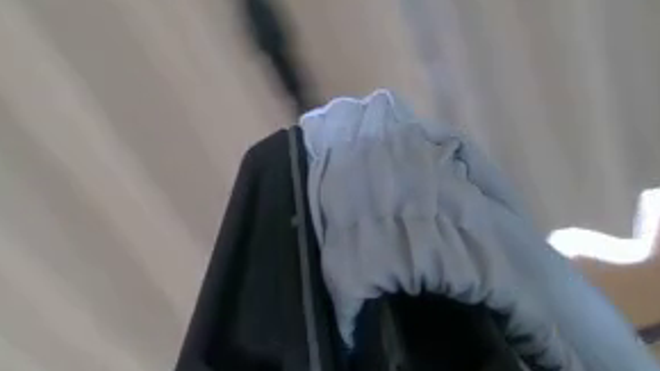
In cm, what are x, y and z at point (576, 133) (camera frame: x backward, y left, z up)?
(-107.3, -33.9, 7.4)

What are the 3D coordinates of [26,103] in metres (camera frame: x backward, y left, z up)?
(-0.889, 0.378, 0.103)

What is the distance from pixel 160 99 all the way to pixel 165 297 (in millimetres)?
394

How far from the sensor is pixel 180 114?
0.942 meters

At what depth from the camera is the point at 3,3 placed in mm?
778

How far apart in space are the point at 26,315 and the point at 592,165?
883 mm

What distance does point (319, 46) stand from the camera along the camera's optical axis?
0.935 meters

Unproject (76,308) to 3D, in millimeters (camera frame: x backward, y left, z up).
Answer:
(-1129, 399, -191)

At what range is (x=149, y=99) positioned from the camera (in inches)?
35.86

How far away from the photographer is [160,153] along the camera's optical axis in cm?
96.6

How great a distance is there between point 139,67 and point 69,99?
9.4 cm

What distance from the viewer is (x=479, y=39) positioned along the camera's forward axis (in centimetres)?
95.1

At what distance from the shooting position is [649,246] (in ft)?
4.063

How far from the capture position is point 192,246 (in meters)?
1.084

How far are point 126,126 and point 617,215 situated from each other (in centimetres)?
76.4

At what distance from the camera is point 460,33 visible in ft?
3.060
